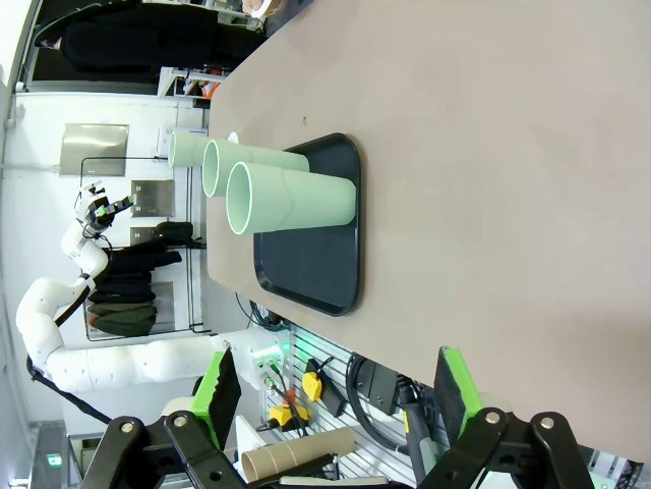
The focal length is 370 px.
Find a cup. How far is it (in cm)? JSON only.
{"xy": [270, 199], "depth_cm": 40.8}
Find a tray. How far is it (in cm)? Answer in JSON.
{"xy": [308, 267], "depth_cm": 61.1}
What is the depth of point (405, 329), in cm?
43.2
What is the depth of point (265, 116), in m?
0.73
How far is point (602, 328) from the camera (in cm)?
23.9
